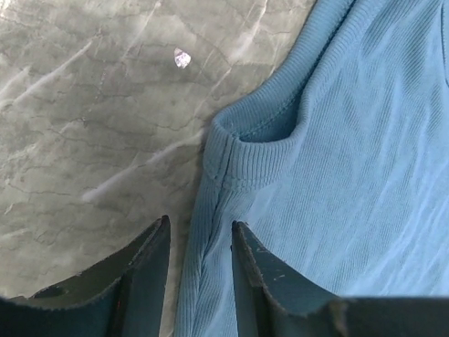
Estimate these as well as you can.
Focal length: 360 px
Euclidean distance to the teal cloth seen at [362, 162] from fingertips (m): 0.105
